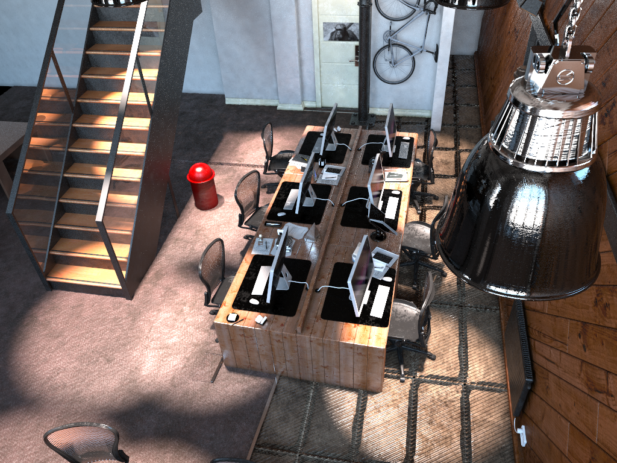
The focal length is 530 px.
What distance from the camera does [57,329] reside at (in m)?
6.43

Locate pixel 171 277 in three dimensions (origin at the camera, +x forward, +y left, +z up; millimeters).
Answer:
(7029, 1803, -598)

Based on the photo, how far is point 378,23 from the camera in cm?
913

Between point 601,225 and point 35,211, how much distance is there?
664 centimetres

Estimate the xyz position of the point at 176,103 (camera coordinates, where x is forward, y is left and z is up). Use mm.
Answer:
(7583, 1868, 1808)

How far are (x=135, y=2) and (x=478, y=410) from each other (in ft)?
15.5

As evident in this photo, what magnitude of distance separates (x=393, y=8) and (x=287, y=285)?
5.44m

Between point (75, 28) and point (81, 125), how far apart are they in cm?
127

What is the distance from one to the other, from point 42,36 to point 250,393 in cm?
938

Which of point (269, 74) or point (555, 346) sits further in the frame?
point (269, 74)

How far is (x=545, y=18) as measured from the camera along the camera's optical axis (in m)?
5.51

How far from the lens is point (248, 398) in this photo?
5564 mm

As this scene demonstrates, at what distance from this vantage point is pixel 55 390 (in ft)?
18.9

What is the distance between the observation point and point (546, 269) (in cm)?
133

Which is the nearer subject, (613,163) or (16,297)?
(613,163)

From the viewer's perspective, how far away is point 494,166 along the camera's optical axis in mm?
1295

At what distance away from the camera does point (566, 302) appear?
4.01 meters

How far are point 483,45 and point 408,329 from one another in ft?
24.9

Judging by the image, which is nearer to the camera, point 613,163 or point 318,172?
point 613,163

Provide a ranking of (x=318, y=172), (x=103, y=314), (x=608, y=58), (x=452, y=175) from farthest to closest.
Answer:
(x=452, y=175)
(x=318, y=172)
(x=103, y=314)
(x=608, y=58)

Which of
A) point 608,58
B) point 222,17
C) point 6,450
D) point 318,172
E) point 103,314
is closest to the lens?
point 608,58

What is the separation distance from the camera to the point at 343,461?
16.5 feet

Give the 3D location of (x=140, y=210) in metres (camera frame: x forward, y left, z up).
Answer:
(6.80, 2.14, 0.26)
